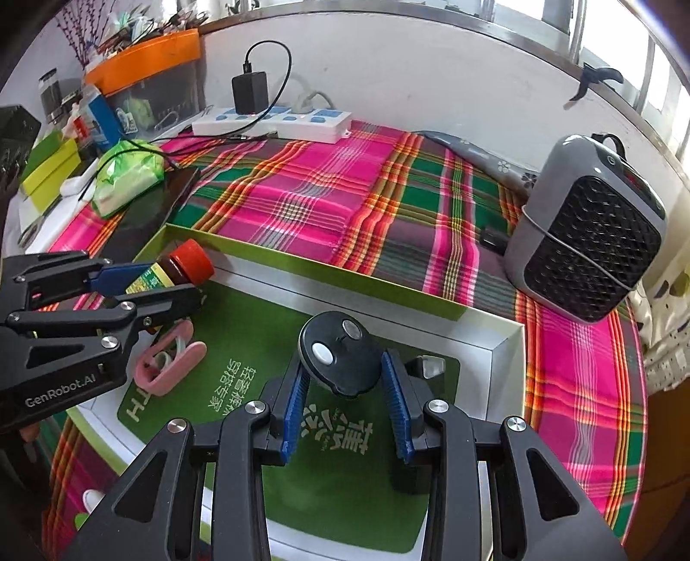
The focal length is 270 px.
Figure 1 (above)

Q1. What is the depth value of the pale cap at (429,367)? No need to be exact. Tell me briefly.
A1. 0.11 metres or so.

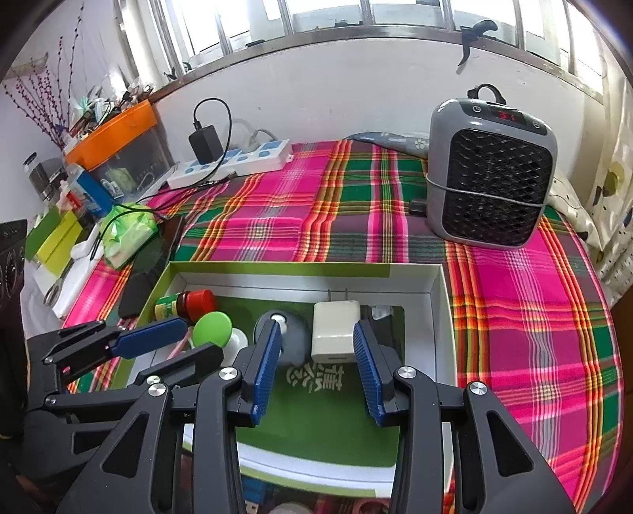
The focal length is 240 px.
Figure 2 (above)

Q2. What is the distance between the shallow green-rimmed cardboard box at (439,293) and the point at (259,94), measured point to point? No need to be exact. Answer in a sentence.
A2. That's roughly 0.46 metres.

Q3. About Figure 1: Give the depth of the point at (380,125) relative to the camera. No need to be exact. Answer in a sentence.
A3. It's about 0.36 metres away.

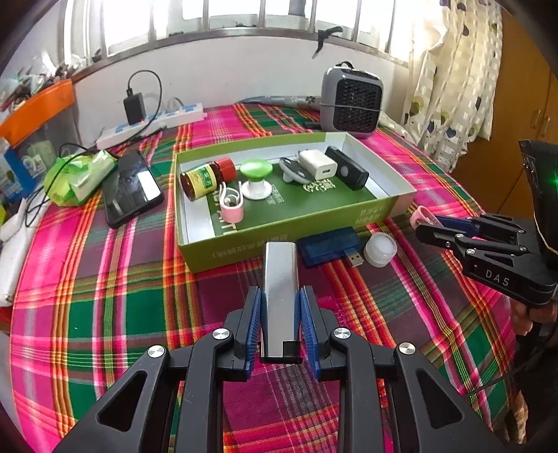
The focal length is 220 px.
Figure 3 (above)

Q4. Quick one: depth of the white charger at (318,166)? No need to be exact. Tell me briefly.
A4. About 0.23 metres.

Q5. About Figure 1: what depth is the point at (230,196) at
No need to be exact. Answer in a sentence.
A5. The camera is 0.22 metres from the point at (230,196).

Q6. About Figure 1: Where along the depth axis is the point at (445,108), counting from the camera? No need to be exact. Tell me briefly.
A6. Depth: 0.30 metres.

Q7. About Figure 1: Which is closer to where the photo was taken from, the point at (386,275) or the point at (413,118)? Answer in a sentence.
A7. Pretty sure it's the point at (386,275).

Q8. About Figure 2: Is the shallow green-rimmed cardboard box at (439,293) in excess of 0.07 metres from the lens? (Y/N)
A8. Y

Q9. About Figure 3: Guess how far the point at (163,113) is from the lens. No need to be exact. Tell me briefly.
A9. Around 0.37 metres.

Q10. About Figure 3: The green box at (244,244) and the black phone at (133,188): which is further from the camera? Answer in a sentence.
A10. The black phone is deeper.

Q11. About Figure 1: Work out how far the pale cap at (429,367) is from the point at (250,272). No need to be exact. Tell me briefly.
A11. Around 0.12 metres.

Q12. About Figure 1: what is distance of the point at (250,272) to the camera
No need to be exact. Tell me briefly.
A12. Maybe 0.16 metres.

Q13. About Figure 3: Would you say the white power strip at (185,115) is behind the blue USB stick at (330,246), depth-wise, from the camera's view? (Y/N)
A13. Y

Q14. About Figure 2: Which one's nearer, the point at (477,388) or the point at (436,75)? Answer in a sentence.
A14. The point at (477,388) is the nearer one.

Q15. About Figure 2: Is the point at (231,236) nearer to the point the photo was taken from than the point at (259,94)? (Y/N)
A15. Y

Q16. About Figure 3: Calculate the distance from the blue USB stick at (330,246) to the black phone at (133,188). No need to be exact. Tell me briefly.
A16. Straight line: 0.23 metres.

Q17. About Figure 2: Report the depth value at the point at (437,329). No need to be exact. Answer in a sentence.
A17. Its depth is about 0.15 metres.

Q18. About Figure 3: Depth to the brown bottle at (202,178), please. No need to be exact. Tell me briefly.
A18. Looks like 0.19 metres.

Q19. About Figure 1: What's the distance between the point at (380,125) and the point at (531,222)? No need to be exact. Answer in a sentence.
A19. It's about 0.32 metres.

